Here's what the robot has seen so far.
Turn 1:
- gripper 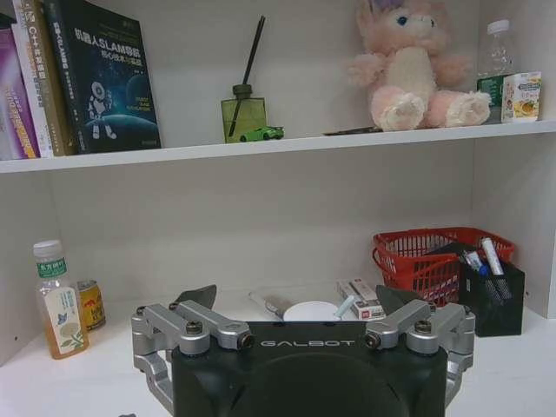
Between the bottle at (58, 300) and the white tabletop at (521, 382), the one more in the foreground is the white tabletop.
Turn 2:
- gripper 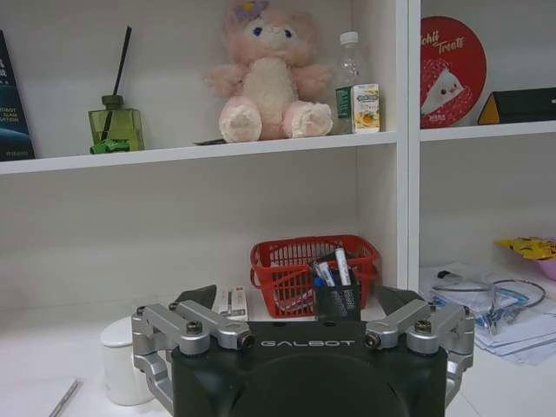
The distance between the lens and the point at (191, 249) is 79.8 cm.
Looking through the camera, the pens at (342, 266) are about 60.1 cm away.
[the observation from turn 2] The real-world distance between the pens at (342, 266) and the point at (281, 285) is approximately 12.3 cm.
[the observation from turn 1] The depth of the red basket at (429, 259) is 62.6 cm.
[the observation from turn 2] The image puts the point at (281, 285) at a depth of 64.7 cm.
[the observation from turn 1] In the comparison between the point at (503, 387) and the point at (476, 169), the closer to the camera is the point at (503, 387).
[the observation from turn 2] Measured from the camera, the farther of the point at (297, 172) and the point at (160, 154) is the point at (297, 172).
